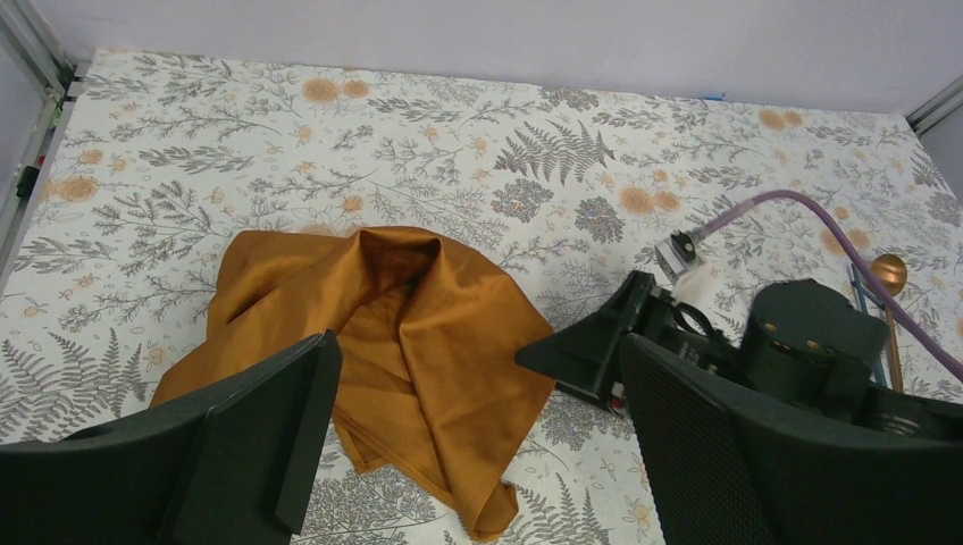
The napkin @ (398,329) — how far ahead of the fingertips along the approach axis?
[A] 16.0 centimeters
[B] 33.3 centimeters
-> A
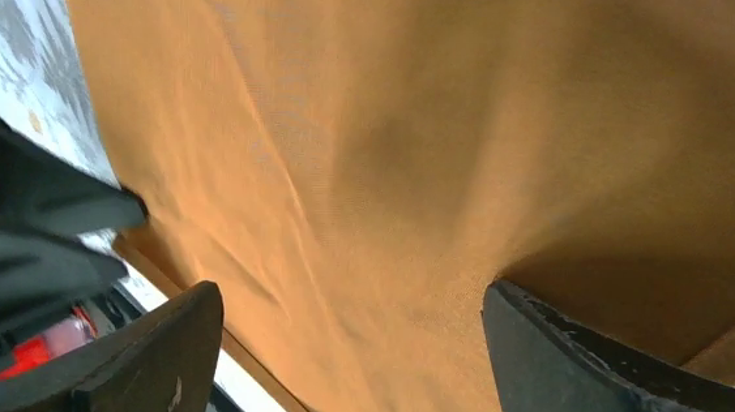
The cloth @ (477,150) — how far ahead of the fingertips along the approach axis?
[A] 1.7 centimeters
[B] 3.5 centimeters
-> A
